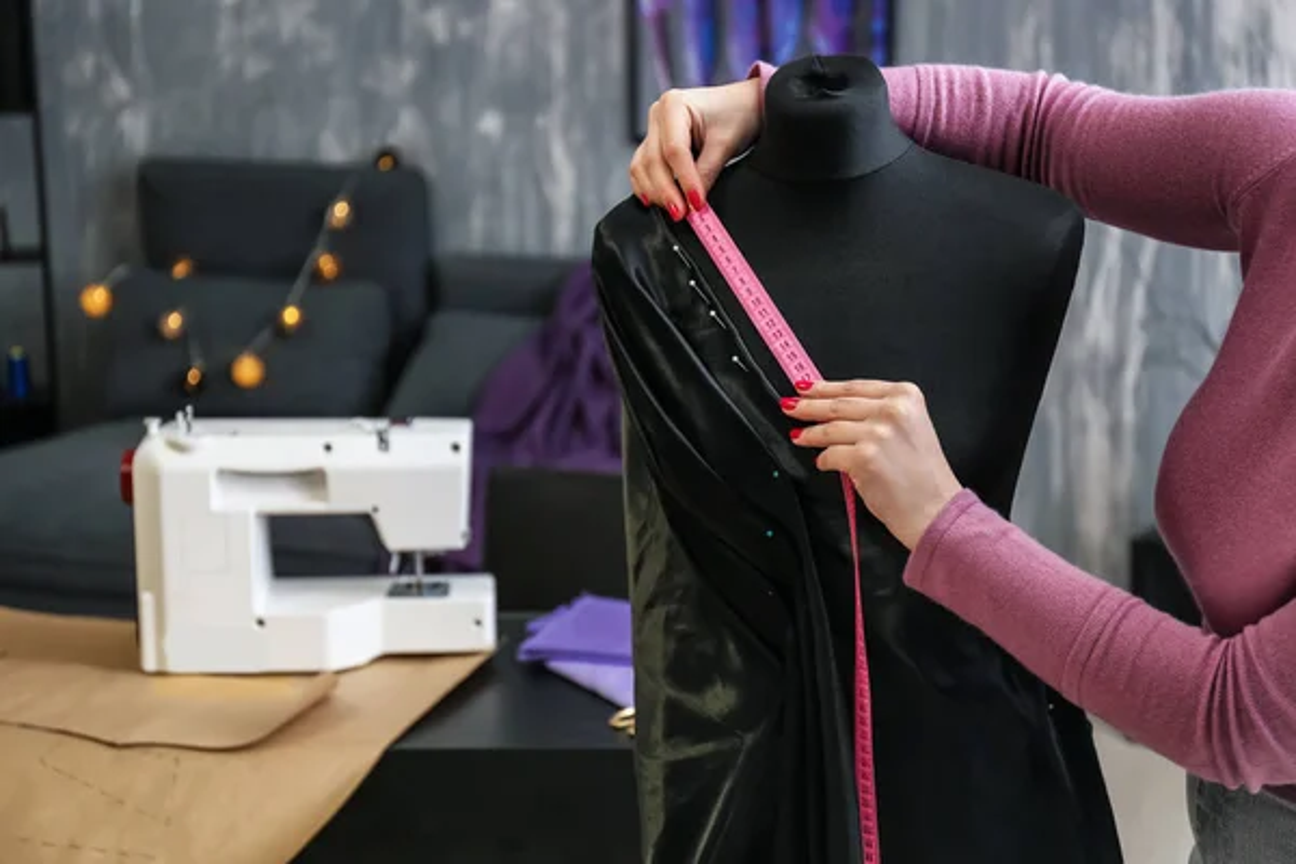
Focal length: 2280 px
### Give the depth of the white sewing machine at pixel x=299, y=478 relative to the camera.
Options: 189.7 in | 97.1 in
97.1 in

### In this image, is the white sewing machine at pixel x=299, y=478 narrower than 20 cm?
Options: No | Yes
No

